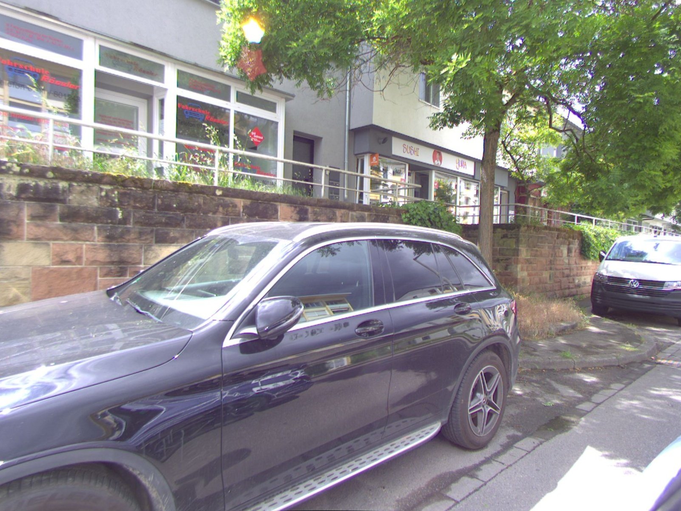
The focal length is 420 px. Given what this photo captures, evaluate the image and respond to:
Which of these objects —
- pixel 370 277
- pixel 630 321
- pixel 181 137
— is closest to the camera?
pixel 370 277

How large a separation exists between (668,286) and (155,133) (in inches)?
395

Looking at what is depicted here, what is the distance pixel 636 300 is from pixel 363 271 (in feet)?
29.9

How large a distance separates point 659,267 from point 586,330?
11.7 feet

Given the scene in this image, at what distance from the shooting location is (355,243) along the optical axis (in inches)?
104

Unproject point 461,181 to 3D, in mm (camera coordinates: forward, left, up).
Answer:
(15538, -4398, 2619)

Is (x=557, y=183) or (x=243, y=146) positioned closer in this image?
(x=243, y=146)

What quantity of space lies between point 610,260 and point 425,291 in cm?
881

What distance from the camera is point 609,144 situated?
573 centimetres

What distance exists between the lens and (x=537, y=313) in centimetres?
672

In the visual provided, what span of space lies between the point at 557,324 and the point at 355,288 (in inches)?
172

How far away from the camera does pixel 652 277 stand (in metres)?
9.19

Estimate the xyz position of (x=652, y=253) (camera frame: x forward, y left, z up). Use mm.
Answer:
(10936, -7876, 59)

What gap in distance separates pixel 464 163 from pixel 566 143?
18.6ft

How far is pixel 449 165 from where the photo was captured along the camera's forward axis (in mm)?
14611

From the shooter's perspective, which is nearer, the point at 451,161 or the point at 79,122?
the point at 79,122

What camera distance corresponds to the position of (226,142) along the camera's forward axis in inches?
189

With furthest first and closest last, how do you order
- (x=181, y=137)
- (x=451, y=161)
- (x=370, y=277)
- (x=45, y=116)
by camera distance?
(x=451, y=161)
(x=181, y=137)
(x=45, y=116)
(x=370, y=277)

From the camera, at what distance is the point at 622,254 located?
441 inches

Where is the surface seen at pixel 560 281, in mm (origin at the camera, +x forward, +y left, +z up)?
(11019, -5618, -628)

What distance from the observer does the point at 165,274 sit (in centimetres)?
307

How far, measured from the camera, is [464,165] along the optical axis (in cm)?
1527
